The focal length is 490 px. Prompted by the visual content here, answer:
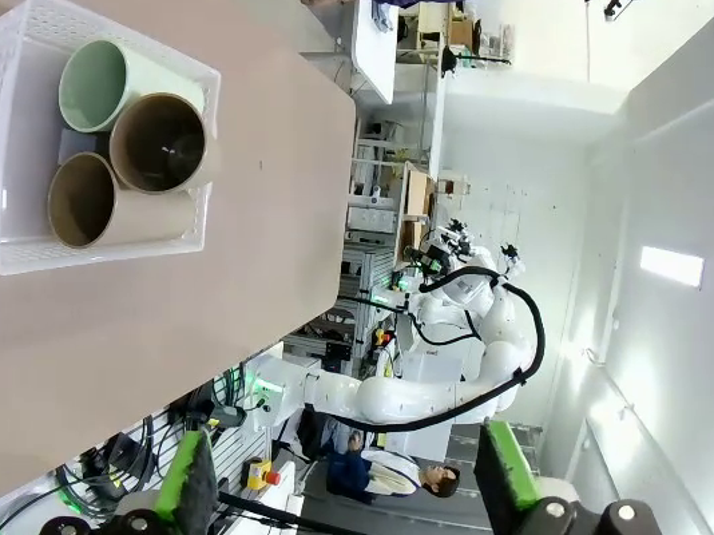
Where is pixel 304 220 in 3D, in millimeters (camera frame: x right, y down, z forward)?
(-115, -105, 1056)

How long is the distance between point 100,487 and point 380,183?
12.986 feet

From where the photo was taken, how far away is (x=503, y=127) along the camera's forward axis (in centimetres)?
480.6

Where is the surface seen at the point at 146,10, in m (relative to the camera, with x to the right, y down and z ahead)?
(-0.236, -0.298, 0.465)

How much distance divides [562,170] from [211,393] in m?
4.79

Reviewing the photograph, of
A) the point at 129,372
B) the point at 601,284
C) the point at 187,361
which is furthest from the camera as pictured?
the point at 601,284

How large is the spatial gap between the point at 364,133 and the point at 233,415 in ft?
13.91

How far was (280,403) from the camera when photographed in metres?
1.21

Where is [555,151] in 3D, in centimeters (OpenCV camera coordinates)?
(214.3, -125.3, 484.0)

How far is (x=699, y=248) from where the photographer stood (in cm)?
223.3

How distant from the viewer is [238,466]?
1.20 metres

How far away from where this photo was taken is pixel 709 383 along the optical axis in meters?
1.94

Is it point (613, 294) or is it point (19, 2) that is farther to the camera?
point (613, 294)

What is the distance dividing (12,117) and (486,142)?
5.20 meters

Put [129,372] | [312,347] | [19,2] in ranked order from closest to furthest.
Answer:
[19,2]
[129,372]
[312,347]

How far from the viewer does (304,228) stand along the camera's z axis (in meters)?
1.06

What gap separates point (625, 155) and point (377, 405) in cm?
356.8

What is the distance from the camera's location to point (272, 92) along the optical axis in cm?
81.4

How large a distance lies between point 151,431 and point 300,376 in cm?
49.6

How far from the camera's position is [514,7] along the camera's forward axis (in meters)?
4.42

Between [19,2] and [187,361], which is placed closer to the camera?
[19,2]

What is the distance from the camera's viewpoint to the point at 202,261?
2.224 ft

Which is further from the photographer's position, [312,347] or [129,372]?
[312,347]
